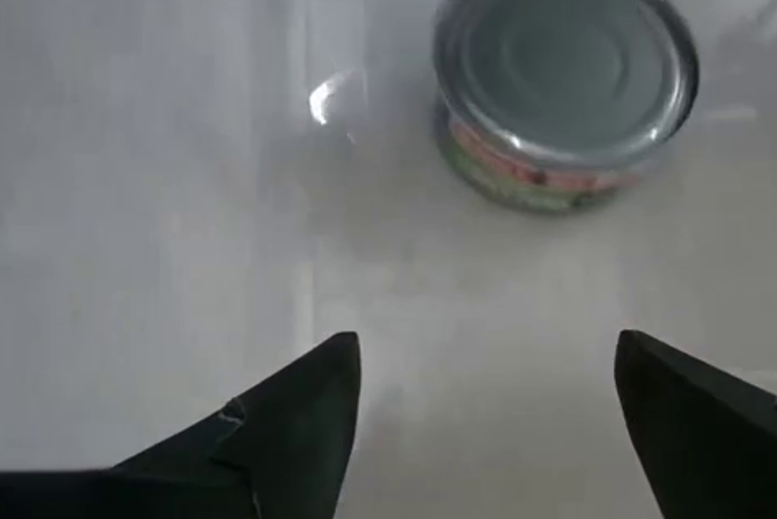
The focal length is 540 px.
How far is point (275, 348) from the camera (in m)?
0.167
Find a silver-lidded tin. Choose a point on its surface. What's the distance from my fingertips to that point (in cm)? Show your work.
Where the fingertips would meet: at (501, 362), depth ≈ 10.9 cm
Silver-lidded tin: at (567, 78), depth ≈ 16.2 cm
Forward = object depth - fingertip depth = 16.2 - 10.9 = 5.3 cm
Right of the fingertips ≈ 2.5 cm
Down from the fingertips ≈ -7.6 cm
Total distance = √(forward² + right² + down²) = √(5.3² + 2.5² + (-7.6)²) = 9.6 cm
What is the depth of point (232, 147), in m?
0.190
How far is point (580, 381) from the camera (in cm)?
17.1
